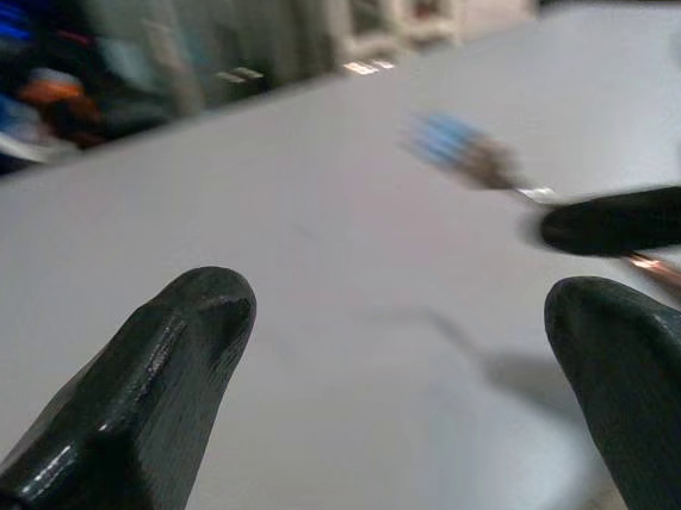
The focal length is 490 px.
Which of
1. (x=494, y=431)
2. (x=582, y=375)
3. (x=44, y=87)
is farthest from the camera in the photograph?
(x=44, y=87)

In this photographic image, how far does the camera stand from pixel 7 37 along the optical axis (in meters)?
0.96

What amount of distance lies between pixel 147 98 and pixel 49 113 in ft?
0.52

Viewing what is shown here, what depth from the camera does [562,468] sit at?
0.639ft

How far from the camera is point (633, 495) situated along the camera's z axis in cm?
7.4

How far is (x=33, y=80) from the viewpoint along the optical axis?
2.886 feet

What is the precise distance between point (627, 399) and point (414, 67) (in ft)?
2.80

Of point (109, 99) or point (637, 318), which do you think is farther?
point (109, 99)

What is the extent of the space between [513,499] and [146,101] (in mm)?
862

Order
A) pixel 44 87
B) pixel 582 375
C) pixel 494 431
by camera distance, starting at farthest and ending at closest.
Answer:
1. pixel 44 87
2. pixel 494 431
3. pixel 582 375

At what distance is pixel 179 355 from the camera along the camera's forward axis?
2.78 inches

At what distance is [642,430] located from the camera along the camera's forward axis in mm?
71

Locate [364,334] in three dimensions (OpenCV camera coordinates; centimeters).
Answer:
(1.4, 4.5, 27.6)

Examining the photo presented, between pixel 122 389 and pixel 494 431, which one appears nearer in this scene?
pixel 122 389

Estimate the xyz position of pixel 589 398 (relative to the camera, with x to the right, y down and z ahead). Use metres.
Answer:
(0.046, 0.026, 0.087)

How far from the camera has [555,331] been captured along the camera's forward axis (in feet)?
0.33

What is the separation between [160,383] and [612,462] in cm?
7.4

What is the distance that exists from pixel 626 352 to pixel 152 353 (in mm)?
71

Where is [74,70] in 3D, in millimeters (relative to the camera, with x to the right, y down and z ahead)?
(-492, -341, 903)

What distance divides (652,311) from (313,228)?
12.70 inches

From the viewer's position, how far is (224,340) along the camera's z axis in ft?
0.30

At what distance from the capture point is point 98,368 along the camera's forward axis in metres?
0.07
